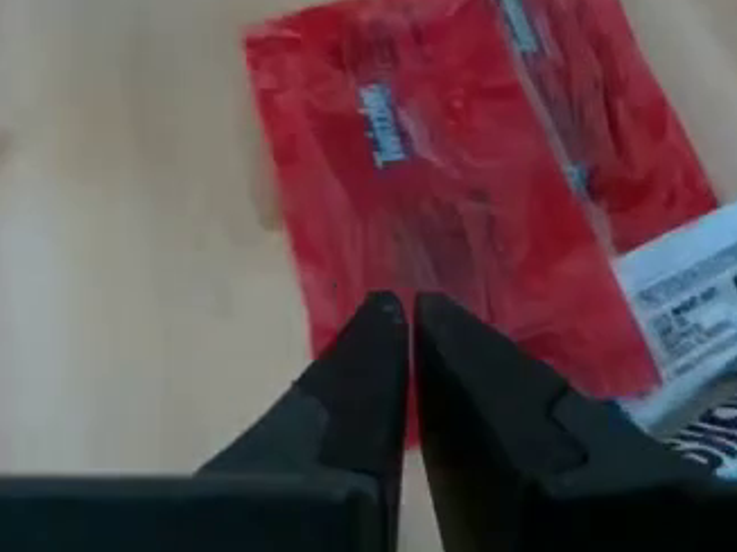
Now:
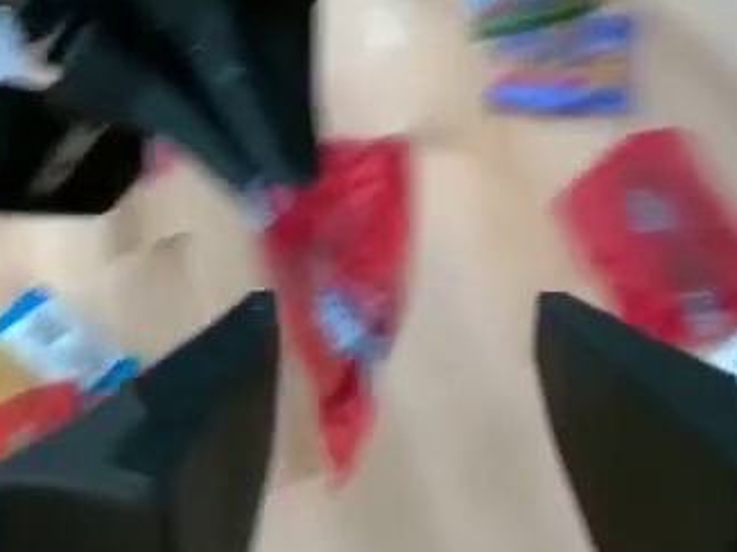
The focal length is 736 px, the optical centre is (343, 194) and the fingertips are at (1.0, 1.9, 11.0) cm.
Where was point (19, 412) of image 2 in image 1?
out of view
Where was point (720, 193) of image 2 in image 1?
[628, 25]
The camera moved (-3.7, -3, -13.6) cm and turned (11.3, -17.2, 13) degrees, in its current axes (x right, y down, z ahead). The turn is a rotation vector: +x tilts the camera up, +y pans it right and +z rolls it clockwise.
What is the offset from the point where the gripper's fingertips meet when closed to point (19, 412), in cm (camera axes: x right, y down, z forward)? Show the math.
Same point in image 1: out of view, so can't triangulate
Estimated depth ≈ 31.3 cm
Right of the camera ≈ -13.9 cm
Down from the camera ≈ 9.4 cm
Offset = (right, down, depth) - fingertips = (-13.9, 9.4, 31.3) - (1.0, 1.9, 11.0) = (-14.9, 7.5, 20.3) cm
Would the fingertips close on that exact spot? no
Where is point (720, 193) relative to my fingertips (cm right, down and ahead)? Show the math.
Same point in image 1: (628, 25)
Lens distortion: small
With the camera's turn undone = (628, 25) rotated by (-11.3, 17.2, -13) degrees = (867, 62)
Shift in x = 867 - 720 = 147 px
Pixels from centre = 867 - 343 = 524 px
Depth = (focal length × move right - pixels from centre × move ahead) / shift = (736 × (-3.7) - 524 × (-13.6)) / 147 = (-2723.2 - (-7126.4)) / 147 = 4403.2 / 147 = 30.0 cm
Right of the camera = (x - centre x) × depth / focal length = (720 - 343) × 30.0 / 736 = 15.4 cm
Down from the camera = (y - centre y) × depth / focal length = (193 - 194) × 30.0 / 736 = 0.0 cm
Offset = (right, down, depth) - fingertips = (15.4, 0.0, 30.0) - (1.0, 1.9, 11.0) = (14.4, -1.9, 19.0) cm
Would the fingertips close on that exact spot? no
